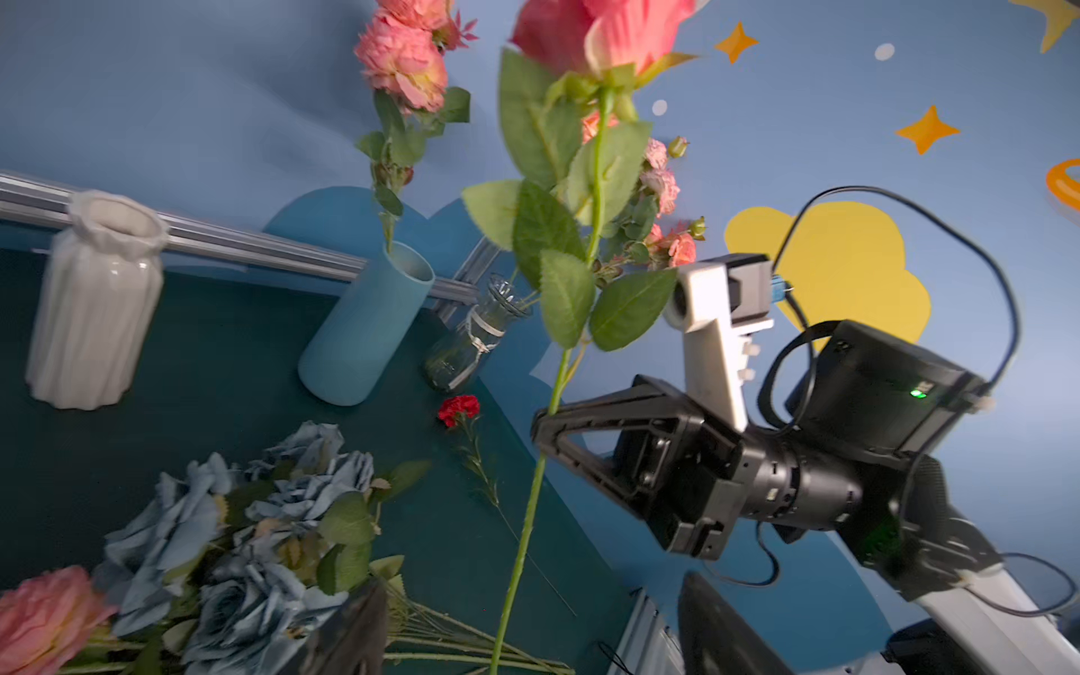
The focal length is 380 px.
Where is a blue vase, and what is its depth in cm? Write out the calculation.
Location: (346, 355)
Endpoints: (319, 398), (416, 252)
Size in pixels = √((416 − 319)² + (398 − 252)²) = 175 px
Physical size ≈ 21.4 cm
Distance = focal length × physical size ÷ size in pixels = 380 × 21.4 ÷ 175 = 46.5 cm
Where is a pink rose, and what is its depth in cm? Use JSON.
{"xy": [399, 54], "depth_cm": 30.5}
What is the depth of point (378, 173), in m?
0.38
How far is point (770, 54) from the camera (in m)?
0.56
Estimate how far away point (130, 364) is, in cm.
32.0
